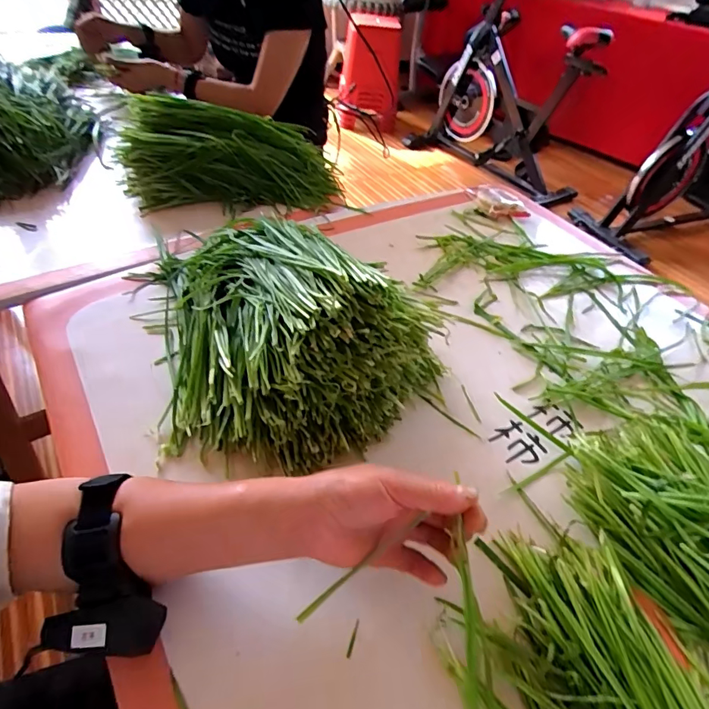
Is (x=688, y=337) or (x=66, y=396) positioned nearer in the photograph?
(x=66, y=396)

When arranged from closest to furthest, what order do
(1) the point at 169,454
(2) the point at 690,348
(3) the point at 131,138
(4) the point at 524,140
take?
(1) the point at 169,454
(2) the point at 690,348
(3) the point at 131,138
(4) the point at 524,140

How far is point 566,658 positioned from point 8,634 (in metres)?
0.373

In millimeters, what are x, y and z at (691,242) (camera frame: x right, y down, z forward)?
(1715, -567, 2283)

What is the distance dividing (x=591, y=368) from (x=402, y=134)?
2.474 meters

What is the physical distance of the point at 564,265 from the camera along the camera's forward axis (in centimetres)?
65.5

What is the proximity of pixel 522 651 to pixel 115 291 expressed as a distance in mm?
541

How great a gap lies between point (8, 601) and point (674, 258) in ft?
8.642

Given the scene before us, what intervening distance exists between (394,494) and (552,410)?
0.258 m

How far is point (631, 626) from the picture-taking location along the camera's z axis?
30.9 cm

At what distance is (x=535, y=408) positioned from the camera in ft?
1.556

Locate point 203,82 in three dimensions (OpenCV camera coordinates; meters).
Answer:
(-0.312, -0.562, 0.928)

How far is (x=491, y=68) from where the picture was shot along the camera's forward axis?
7.777 feet

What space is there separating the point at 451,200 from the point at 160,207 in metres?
0.472

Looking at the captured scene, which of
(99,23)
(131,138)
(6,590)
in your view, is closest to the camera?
(6,590)

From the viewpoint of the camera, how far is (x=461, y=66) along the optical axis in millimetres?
2395

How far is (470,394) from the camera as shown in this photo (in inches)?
18.76

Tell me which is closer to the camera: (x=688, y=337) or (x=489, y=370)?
(x=489, y=370)

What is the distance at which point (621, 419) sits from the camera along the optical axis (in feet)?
1.541

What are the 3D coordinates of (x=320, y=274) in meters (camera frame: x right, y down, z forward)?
(-0.028, -0.067, 0.378)

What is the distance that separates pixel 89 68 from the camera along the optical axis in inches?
37.83

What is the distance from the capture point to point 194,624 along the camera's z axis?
30.6cm

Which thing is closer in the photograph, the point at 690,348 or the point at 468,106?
the point at 690,348
